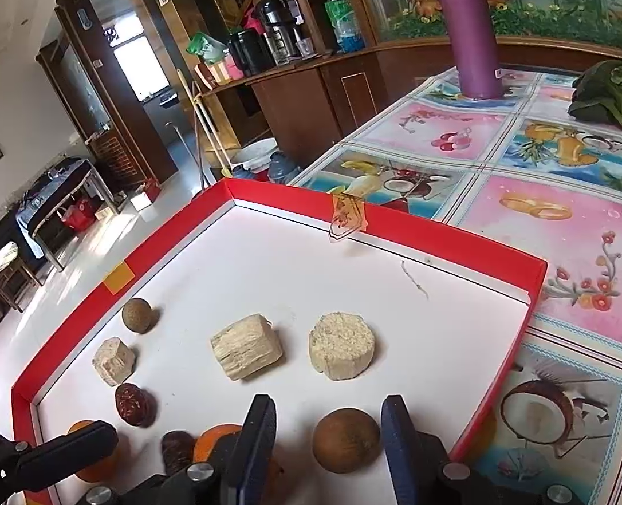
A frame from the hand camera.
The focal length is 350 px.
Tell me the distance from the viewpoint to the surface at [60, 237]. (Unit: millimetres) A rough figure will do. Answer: 3305
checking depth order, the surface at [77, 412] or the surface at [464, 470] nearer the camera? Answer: surface at [464, 470]
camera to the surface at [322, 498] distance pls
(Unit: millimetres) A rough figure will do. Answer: 108
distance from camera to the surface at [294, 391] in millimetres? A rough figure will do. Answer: 150
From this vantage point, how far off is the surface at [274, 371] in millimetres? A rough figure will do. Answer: 162
